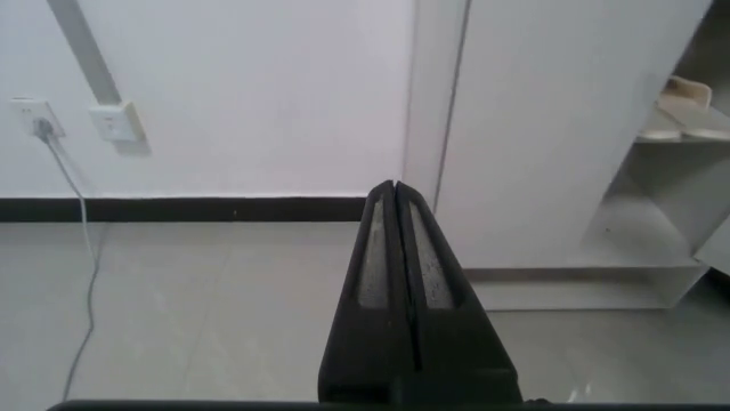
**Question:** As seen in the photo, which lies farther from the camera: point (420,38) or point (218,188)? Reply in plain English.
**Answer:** Point (218,188) sits farther back.

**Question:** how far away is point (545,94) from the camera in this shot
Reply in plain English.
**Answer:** About 456 mm from the camera.

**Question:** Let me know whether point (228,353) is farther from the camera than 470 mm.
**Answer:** yes

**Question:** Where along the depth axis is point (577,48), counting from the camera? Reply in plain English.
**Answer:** Approximately 421 mm.

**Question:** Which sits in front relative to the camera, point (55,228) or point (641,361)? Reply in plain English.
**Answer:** Looks like point (641,361).

